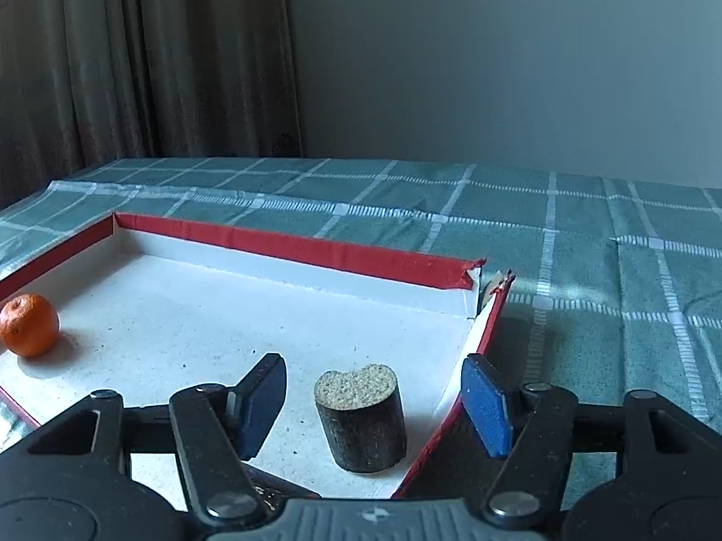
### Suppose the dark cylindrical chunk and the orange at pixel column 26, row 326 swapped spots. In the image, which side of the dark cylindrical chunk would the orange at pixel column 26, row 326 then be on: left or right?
Right.

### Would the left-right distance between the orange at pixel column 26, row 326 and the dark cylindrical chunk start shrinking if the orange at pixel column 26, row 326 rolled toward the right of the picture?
Yes.

